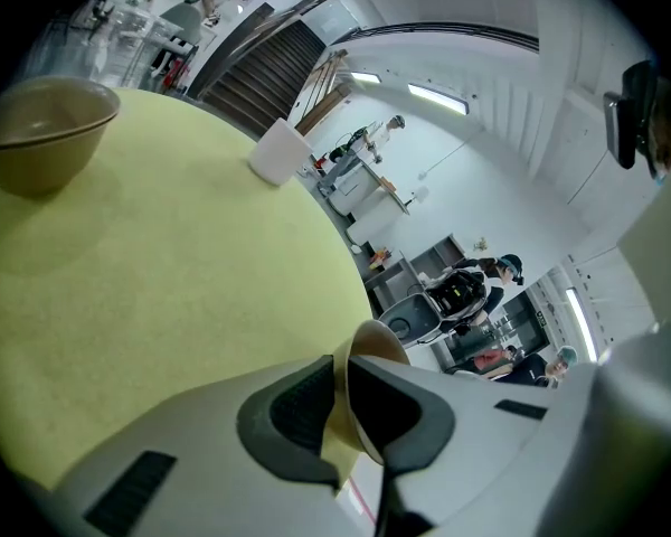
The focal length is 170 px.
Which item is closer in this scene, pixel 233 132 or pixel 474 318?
pixel 233 132

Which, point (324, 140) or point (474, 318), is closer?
point (474, 318)

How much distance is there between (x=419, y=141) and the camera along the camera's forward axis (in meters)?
2.114

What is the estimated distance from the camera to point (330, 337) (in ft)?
0.567

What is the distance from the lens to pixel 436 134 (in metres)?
1.955

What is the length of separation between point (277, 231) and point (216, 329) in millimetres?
149

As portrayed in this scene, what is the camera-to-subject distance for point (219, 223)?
14.3 cm

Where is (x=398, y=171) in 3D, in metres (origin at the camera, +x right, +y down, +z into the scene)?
(0.940, -1.461, 2.261)

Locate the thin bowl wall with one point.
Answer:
[367,352]

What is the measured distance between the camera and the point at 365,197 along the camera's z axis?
227.2cm

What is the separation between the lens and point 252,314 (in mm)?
119

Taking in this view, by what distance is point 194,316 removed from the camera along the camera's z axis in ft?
0.278

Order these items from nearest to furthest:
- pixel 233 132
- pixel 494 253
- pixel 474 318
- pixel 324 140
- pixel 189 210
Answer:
1. pixel 189 210
2. pixel 233 132
3. pixel 474 318
4. pixel 494 253
5. pixel 324 140

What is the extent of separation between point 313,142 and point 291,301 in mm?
4891

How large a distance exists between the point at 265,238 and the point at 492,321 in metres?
4.699

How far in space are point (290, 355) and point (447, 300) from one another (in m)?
1.245

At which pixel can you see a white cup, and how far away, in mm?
(281, 152), 232 mm

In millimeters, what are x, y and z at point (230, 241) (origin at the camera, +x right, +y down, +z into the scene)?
(-97, -26, 143)

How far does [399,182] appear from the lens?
87.35 inches
